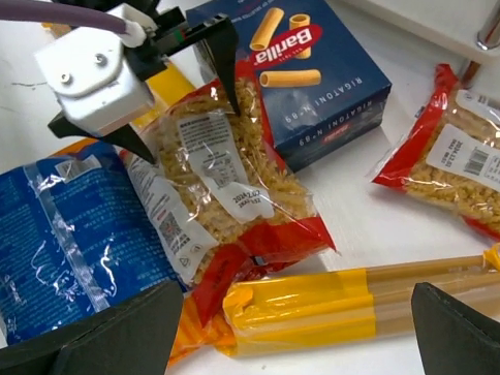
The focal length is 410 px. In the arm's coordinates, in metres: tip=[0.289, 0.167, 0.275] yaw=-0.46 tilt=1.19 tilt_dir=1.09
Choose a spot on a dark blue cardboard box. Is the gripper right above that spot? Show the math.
Dark blue cardboard box: pixel (325, 91)
Going straight down, the gripper lands at: (290, 340)
Gap right in the picture: about 0.029 m
Gap up in the picture: about 0.236 m
Picture right, in the arm's axes = (cos(yaw), sin(yaw)) = (cos(-0.46), sin(-0.46)) = (0.896, -0.444)
Picture up, in the arm's axes = (-sin(yaw), cos(yaw)) = (0.444, 0.896)
Move = gap right * picture right + gap up * picture up = 0.029 * (0.896, -0.444) + 0.236 * (0.444, 0.896) = (0.131, 0.199) m
Goal = tip + move = (0.289, 0.167) + (0.131, 0.199) = (0.420, 0.366) m
Length of the move = sqrt(0.131^2 + 0.199^2) = 0.238 m
Lined up (within 0.02 m)? 0.238 >= 0.02, so no
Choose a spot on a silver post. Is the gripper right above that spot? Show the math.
Silver post: pixel (491, 35)
Going straight down, the gripper lands at: (290, 340)
Gap right in the picture: about 0.201 m
Gap up in the picture: about 0.305 m
Picture right, in the arm's axes = (cos(yaw), sin(yaw)) = (cos(-0.46), sin(-0.46)) = (0.896, -0.444)
Picture up, in the arm's axes = (-sin(yaw), cos(yaw)) = (0.444, 0.896)
Move = gap right * picture right + gap up * picture up = 0.201 * (0.896, -0.444) + 0.305 * (0.444, 0.896) = (0.316, 0.184) m
Goal = tip + move = (0.289, 0.167) + (0.316, 0.184) = (0.605, 0.351) m
Length of the move = sqrt(0.316^2 + 0.184^2) = 0.366 m
Lined up (within 0.02 m)? 0.366 >= 0.02, so no
